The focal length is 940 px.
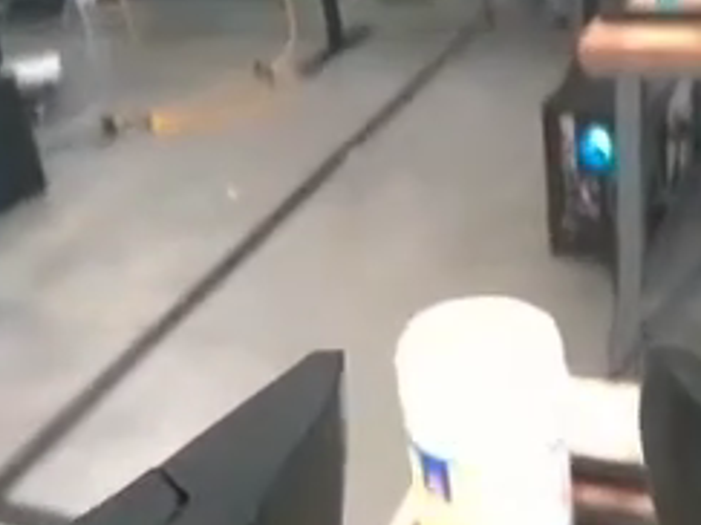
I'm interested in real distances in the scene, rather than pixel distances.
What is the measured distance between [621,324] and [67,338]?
1.583m

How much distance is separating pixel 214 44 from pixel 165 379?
3.159 m

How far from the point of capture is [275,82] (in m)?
4.595

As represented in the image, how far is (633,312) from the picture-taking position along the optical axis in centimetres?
208.5

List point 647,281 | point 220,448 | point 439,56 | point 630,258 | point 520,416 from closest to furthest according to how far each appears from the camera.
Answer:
point 220,448
point 520,416
point 630,258
point 647,281
point 439,56

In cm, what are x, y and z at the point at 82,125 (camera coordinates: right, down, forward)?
(-124.4, -64.4, 443.0)

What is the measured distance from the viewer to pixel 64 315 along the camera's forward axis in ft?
9.522

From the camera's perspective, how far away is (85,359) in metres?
2.670

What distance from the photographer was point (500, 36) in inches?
186.60

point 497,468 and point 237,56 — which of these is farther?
point 237,56

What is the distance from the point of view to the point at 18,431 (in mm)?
2435

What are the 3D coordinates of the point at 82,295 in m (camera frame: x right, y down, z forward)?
(-0.831, 0.100, 2.995)

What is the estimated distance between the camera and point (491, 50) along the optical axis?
14.801ft

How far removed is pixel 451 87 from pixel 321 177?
3.179 ft

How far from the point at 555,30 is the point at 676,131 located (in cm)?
213.3

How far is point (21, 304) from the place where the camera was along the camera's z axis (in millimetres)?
3021

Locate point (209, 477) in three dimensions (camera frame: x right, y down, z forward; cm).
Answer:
(-1.1, 1.7, 7.5)

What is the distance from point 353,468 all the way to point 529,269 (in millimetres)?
900

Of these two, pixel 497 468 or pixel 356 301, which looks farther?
pixel 356 301

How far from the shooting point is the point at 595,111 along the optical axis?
2438 mm

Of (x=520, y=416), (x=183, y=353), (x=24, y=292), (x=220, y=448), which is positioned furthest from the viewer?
(x=24, y=292)

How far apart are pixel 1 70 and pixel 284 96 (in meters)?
1.280
